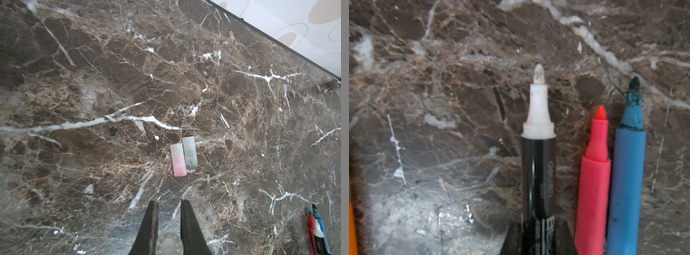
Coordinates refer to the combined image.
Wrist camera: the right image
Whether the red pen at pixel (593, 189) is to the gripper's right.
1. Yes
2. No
1.
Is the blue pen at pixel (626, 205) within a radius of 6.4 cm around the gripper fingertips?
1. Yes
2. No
1.
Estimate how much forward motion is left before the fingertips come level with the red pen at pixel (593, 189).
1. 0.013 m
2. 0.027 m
1.
